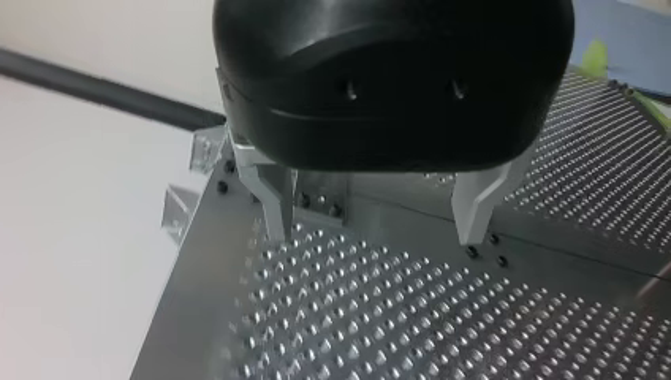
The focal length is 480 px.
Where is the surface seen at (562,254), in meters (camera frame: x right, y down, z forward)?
(0.235, 0.052, 0.511)

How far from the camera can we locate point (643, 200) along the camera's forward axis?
683 millimetres

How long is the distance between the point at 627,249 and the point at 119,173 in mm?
552

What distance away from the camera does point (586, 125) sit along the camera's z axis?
0.845 metres

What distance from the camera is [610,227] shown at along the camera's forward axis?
59.1cm

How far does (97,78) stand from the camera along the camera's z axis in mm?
533

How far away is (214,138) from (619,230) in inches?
19.41

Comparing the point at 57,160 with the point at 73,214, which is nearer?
the point at 73,214

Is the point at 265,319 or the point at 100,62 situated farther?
the point at 100,62

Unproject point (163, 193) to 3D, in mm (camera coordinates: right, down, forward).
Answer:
(-152, -9, 414)

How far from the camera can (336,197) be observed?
45.3cm

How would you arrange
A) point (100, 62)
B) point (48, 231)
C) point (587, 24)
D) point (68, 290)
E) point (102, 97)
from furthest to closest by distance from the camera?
point (587, 24) → point (100, 62) → point (102, 97) → point (48, 231) → point (68, 290)

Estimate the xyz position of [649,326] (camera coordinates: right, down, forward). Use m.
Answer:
(0.296, 0.117, 0.462)

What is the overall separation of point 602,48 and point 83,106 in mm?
1234

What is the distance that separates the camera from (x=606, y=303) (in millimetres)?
470

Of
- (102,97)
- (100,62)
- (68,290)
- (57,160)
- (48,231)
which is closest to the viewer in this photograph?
(68,290)

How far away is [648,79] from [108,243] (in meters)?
1.304

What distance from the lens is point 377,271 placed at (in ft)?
1.326

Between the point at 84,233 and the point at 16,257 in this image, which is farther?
the point at 84,233

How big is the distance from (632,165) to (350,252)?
595 mm

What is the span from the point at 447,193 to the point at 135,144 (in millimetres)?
324

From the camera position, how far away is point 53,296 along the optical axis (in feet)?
0.989

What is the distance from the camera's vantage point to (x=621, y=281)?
508 millimetres
